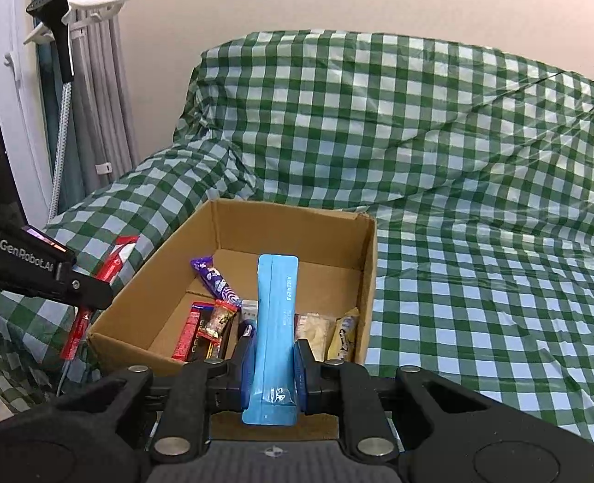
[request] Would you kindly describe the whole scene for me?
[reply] A black gripper holds a light blue packet in front of an open cardboard box containing several colourful wrapped items. The box rests on a green, white and blue-grey checkered cloth, which also covers the raised surface behind it. Part of another black device and a red packet can be seen on the left, with a curtain in the background.
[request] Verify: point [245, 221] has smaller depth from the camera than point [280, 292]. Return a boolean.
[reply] False
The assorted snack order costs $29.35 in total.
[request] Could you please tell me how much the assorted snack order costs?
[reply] $29.35
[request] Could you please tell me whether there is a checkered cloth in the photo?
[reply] Yes, there is a checkered cloth in the photo.
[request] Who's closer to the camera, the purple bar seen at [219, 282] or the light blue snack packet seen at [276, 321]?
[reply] The light blue snack packet.
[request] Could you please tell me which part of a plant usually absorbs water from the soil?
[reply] The roots
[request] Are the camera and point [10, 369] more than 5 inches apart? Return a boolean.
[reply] True
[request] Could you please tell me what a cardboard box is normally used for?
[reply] Storing or carrying things
